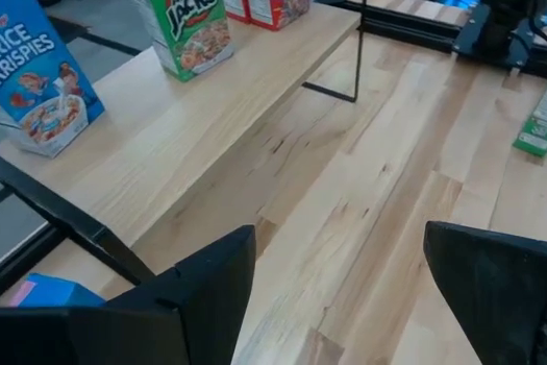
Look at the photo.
distance gripper fingertips→the blue box near (35, 98)? Report lengths in m. Round it. Answer: 0.29 m, roughly.
From the wrist camera view, is the red cereal box near (278, 5) on the gripper's left side? Yes or no? Answer: yes
What distance is the red cereal box near (278, 5) from the camera at? Report lengths in m. Round it. Answer: The red cereal box near (278, 5) sits about 0.39 m away.
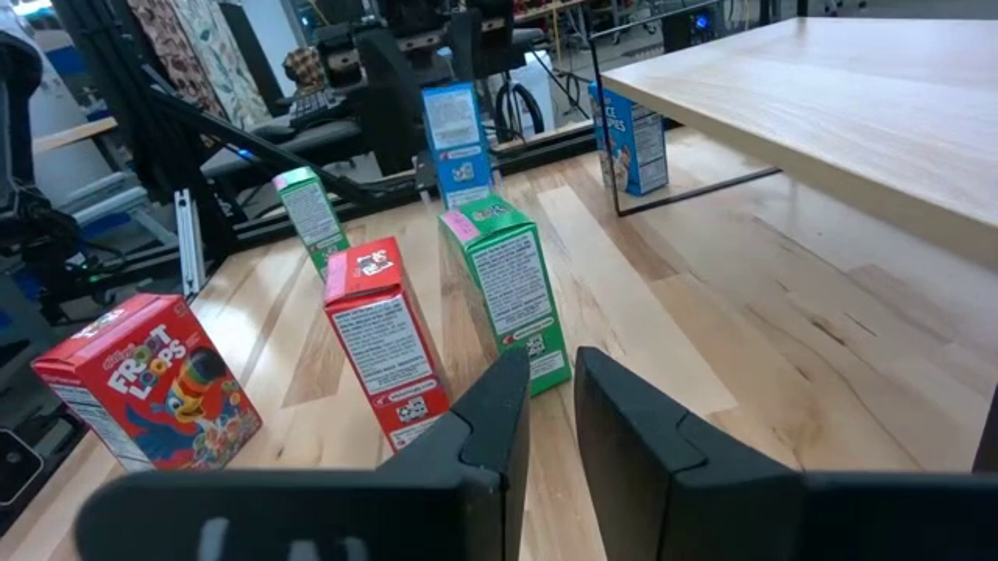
distance gripper fingertips→the red box near (136, 373)? Report lengths in m. Round it. Answer: 0.30 m, roughly.
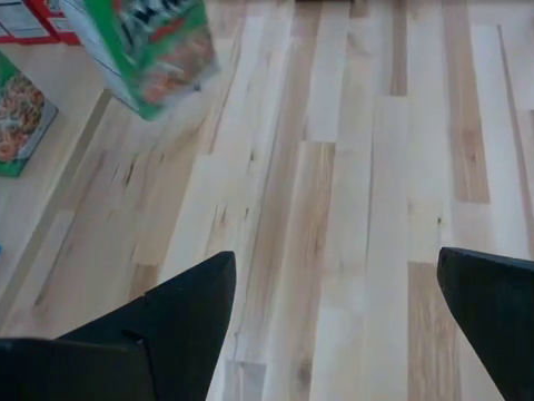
distance gripper fingertips→the red box near (30, 32)? Report lengths in m. Round it. Answer: 0.39 m, roughly.
